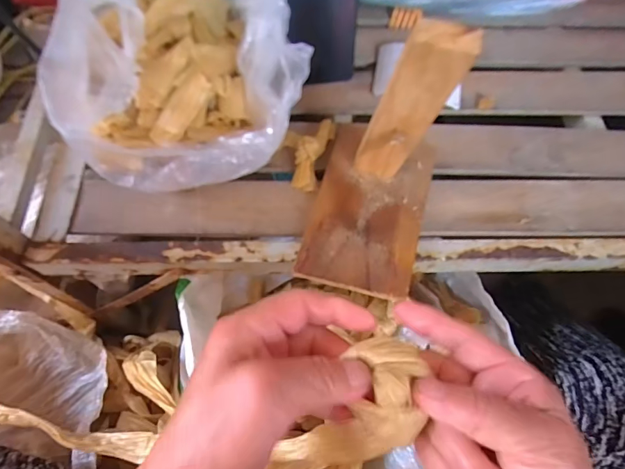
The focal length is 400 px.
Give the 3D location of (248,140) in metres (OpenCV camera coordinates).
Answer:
(-0.053, -0.077, 0.325)

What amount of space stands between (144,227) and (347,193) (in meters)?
0.20

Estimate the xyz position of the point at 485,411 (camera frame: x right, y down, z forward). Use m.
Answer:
(0.076, 0.078, 0.181)

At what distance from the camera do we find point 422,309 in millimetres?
225

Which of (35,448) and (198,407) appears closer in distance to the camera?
(198,407)

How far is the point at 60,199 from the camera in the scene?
1.222 ft

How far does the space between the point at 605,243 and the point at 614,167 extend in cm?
9.5

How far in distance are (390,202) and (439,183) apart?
0.185ft

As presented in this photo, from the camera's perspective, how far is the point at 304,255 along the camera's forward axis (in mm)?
358

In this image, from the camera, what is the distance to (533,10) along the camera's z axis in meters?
0.52

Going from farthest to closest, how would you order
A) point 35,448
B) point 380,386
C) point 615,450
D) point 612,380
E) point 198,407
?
point 35,448 → point 612,380 → point 615,450 → point 380,386 → point 198,407

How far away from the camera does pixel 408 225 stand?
38.2cm

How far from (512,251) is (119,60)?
0.39 m

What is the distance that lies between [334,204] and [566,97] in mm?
325

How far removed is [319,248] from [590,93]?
1.290 ft

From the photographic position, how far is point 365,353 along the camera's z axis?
205 mm

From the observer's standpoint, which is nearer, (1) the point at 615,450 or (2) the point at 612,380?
(1) the point at 615,450

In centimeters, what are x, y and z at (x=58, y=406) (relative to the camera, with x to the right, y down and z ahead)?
(-29.1, 19.7, 44.2)

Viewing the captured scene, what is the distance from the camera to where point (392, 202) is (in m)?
0.39

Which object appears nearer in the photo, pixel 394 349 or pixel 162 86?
pixel 394 349

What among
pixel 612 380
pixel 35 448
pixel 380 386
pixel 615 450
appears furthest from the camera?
pixel 35 448

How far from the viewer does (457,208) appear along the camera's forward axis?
0.40 meters

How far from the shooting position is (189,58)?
371 millimetres
